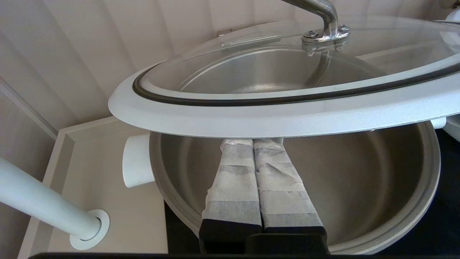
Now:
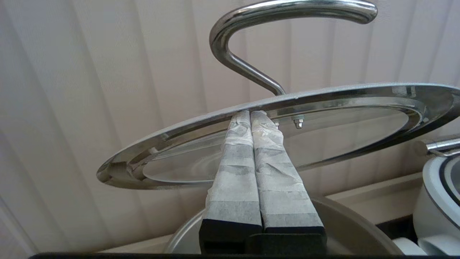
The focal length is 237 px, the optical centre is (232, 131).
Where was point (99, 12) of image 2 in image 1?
out of view
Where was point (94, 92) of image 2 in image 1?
out of view
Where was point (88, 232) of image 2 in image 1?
[90, 104]
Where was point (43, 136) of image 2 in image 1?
out of view
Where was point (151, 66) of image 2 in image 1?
out of view
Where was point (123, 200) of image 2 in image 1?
[118, 68]
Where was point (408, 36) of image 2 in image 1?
out of view
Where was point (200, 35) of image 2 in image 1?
out of view
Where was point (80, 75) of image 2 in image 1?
out of view
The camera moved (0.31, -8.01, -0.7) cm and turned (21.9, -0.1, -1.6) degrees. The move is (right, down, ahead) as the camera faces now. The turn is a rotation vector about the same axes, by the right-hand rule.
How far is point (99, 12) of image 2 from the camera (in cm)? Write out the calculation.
Same point in image 1: out of view, so can't triangulate
Depth ≈ 29.5 cm
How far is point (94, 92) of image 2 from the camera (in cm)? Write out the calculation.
Same point in image 1: out of view, so can't triangulate
Depth ≈ 33.4 cm
